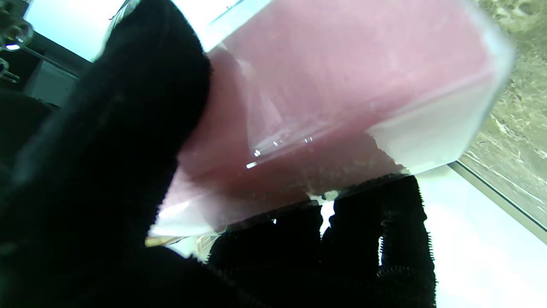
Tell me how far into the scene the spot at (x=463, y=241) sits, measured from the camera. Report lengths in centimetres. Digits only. 44.5
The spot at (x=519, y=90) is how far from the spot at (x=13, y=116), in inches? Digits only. 14.1
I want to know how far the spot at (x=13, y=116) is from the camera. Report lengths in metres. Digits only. 0.139
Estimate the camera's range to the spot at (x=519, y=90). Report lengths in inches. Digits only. 7.2
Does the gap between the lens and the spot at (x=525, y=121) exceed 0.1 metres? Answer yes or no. Yes.
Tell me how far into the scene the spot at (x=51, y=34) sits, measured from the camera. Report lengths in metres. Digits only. 1.610
